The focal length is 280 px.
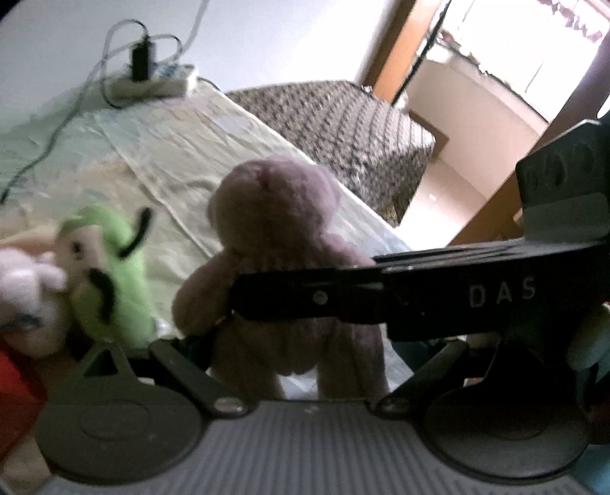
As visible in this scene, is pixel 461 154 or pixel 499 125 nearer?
pixel 499 125

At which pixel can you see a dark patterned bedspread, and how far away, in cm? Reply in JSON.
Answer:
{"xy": [343, 126], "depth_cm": 74.8}

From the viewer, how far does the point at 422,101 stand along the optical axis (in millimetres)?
2043

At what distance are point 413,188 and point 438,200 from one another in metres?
0.943

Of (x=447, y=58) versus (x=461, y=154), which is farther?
(x=461, y=154)

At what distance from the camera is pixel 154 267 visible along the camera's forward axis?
22.5 cm

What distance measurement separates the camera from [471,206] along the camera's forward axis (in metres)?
2.001

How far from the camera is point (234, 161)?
33.7cm

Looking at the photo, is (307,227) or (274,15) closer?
(307,227)

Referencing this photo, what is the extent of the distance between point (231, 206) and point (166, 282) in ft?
0.518

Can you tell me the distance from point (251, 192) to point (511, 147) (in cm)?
244.4

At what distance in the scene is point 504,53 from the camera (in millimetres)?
1410

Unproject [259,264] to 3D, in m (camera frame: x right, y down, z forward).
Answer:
(-0.021, 0.004, 0.109)

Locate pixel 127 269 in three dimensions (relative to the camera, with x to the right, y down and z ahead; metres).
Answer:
(-0.125, 0.011, 0.160)

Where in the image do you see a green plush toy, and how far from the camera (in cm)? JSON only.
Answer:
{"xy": [111, 274], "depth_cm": 14.7}

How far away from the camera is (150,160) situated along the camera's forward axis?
0.971 ft

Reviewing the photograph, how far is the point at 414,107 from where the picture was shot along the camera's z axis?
2.130m

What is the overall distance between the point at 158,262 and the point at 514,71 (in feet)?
8.366

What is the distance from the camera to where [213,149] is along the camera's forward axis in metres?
0.339
